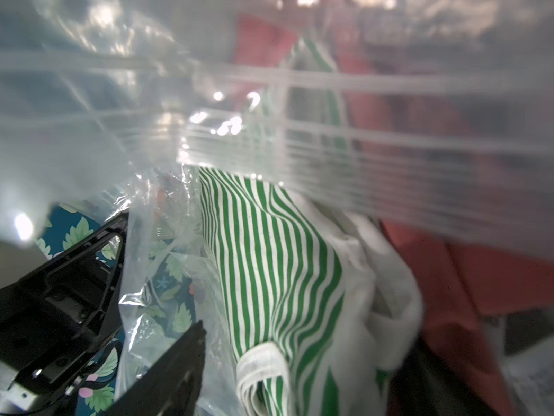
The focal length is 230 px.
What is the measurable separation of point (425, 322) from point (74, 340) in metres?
0.212

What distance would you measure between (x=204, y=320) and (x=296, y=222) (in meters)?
0.126

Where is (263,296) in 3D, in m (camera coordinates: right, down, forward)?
(-0.006, 0.040, 0.114)

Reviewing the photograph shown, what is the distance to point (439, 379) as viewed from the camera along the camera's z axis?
0.206ft

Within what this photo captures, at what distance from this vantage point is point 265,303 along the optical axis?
112 millimetres

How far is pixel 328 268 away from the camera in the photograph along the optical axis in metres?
0.087

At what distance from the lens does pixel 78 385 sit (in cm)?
16.9

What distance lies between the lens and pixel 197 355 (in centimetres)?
9.8

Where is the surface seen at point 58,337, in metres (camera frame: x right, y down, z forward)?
(-0.144, 0.080, 0.163)

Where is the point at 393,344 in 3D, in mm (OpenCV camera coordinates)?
(37, 40, 72)

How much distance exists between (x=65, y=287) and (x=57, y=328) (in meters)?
0.024

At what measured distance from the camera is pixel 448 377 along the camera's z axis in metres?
0.063

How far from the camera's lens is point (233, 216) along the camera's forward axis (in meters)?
0.136

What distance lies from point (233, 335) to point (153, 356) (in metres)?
0.093

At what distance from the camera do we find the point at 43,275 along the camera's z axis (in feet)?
0.555

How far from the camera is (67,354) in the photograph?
16.2cm
